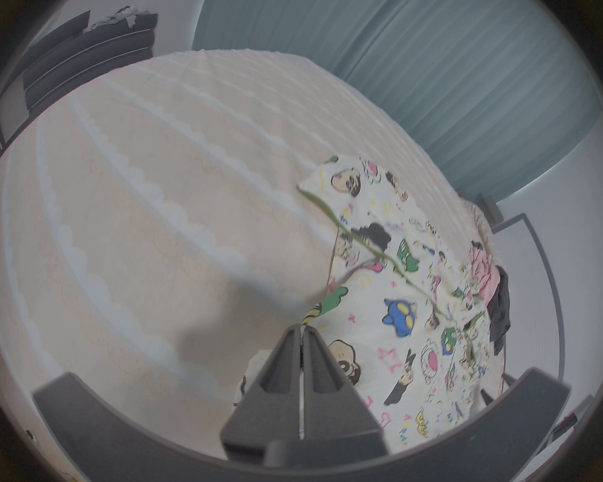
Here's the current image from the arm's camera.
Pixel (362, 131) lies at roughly 36.5 centimetres from the camera.
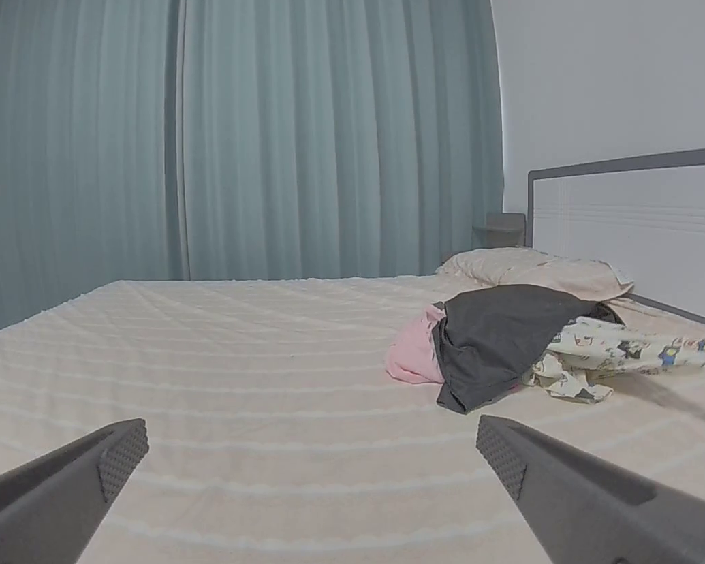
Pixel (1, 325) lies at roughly 167.2 centimetres from the camera.
